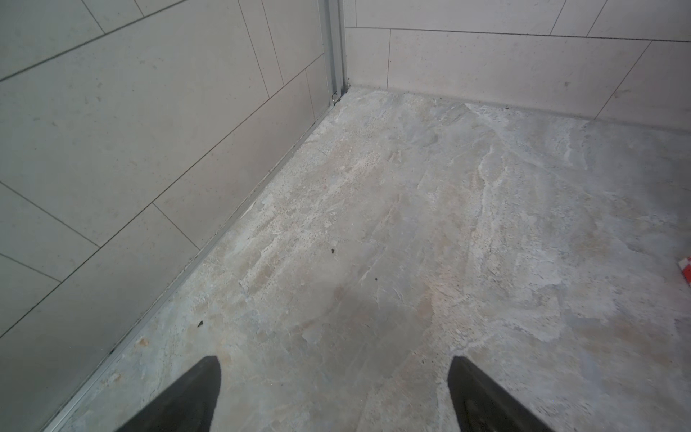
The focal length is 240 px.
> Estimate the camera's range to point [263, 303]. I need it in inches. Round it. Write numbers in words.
Nine inches.
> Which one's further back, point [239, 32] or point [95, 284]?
Point [239, 32].
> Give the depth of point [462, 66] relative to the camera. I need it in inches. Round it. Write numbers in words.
Fifteen inches.
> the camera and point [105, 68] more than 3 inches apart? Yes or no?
Yes.
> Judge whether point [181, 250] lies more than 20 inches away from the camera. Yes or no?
No.
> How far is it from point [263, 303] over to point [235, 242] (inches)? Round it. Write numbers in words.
Three inches.
